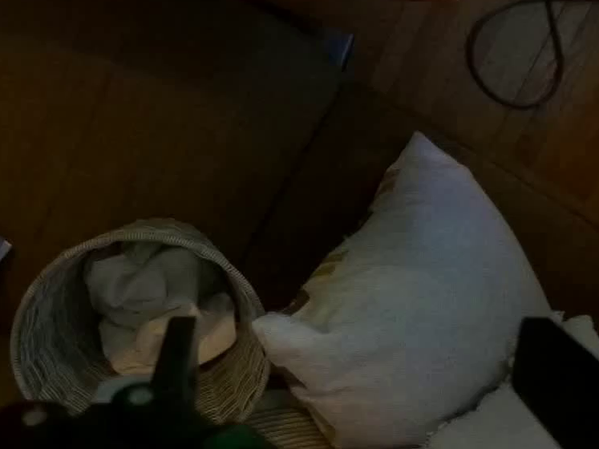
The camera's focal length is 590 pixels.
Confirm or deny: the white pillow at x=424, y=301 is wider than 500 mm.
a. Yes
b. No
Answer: b.
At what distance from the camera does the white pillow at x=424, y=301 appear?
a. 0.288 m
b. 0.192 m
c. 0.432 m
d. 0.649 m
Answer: d.
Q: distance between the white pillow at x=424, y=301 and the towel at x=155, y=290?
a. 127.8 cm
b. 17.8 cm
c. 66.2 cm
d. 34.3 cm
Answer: d.
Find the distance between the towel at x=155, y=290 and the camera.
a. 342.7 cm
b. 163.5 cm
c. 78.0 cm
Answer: c.
